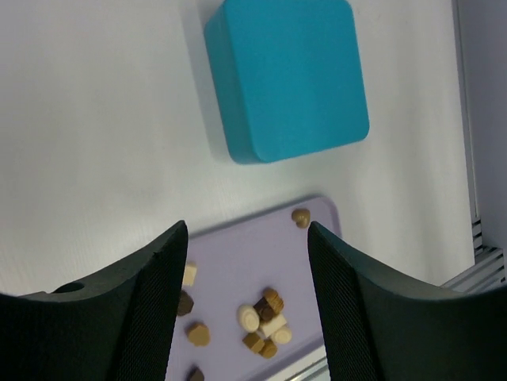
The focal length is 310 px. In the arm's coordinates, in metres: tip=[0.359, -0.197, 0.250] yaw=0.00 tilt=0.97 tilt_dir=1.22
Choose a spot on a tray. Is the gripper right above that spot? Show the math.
Tray: at (247, 257)
Spot straight below the gripper: (157, 210)
Offset right in the picture ≈ 0.115 m
Offset up in the picture ≈ -0.065 m
Picture right, in the arm's axes = (cos(yaw), sin(yaw)) = (cos(0.00), sin(0.00)) = (1.000, 0.000)
Picture up, in the arm's axes = (-sin(yaw), cos(yaw)) = (0.000, 1.000)
Move = offset right × picture right + offset up × picture up = 0.115 × (1.000, 0.000) + (-0.065) × (0.000, 1.000) = (0.115, -0.065) m
Target = tip + move = (0.359, -0.197) + (0.115, -0.065) = (0.474, -0.262) m
Distance to move = √(0.115² + (-0.065)²) = 0.132 m
Lined up (within 0.02 m)? 0.132 ≥ 0.02, so no
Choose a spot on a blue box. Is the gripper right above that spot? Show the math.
Blue box: at (286, 63)
Spot straight below the gripper: (157, 210)
Offset right in the picture ≈ 0.127 m
Offset up in the picture ≈ 0.165 m
Picture right, in the arm's axes = (cos(yaw), sin(yaw)) = (cos(0.00), sin(0.00)) = (1.000, 0.000)
Picture up, in the arm's axes = (-sin(yaw), cos(yaw)) = (0.000, 1.000)
Move = offset right × picture right + offset up × picture up = 0.127 × (1.000, 0.000) + 0.165 × (0.000, 1.000) = (0.127, 0.165) m
Target = tip + move = (0.359, -0.197) + (0.127, 0.165) = (0.486, -0.032) m
Distance to move = √(0.127² + 0.165²) = 0.208 m
Lined up (within 0.02 m)? 0.208 ≥ 0.02, so no
